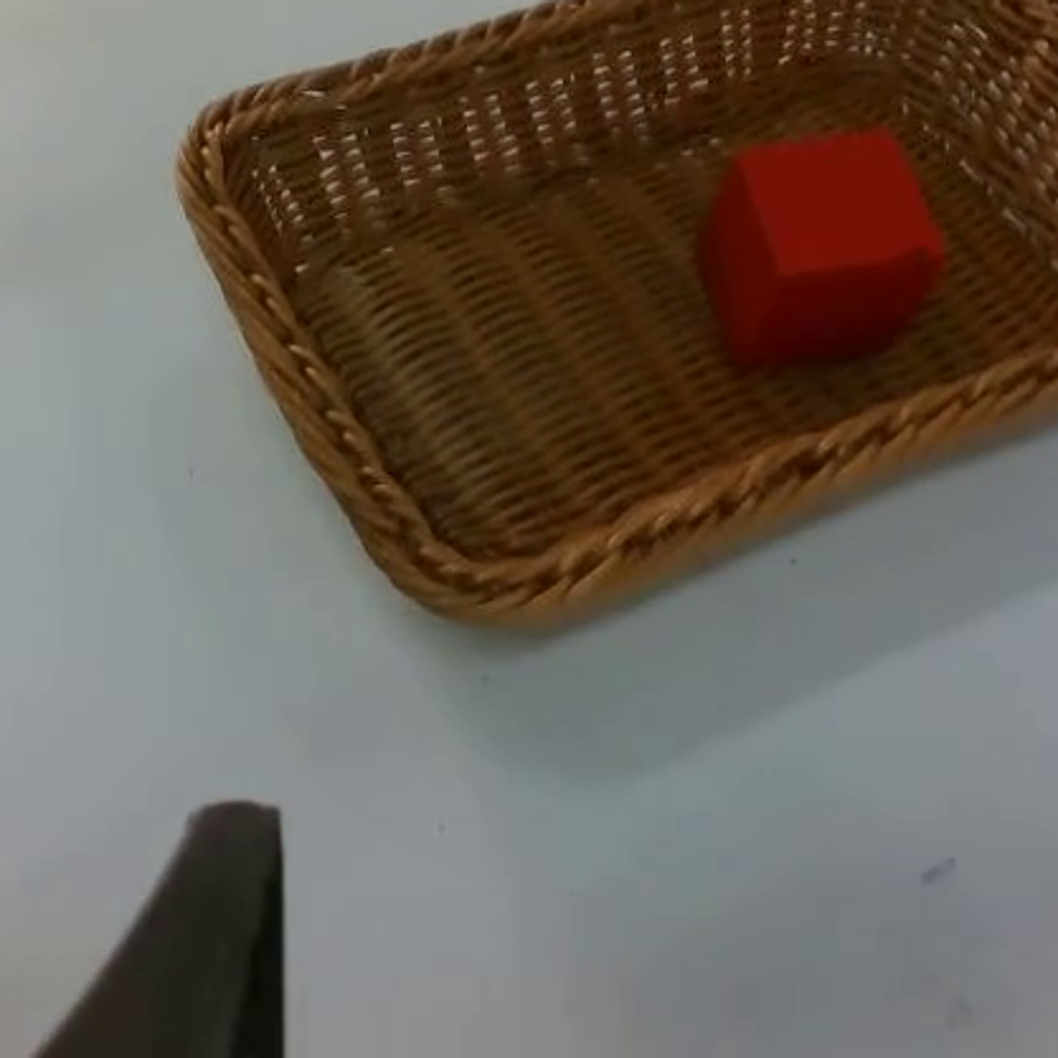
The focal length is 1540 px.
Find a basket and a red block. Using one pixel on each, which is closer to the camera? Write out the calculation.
Basket: pixel (447, 227), depth ≈ 51.0 cm
Red block: pixel (820, 247), depth ≈ 43.9 cm
Comparison: 43.9 < 51.0
Closer to the camera: red block
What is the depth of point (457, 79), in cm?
48.6
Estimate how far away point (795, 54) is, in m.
0.54
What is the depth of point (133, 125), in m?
0.56
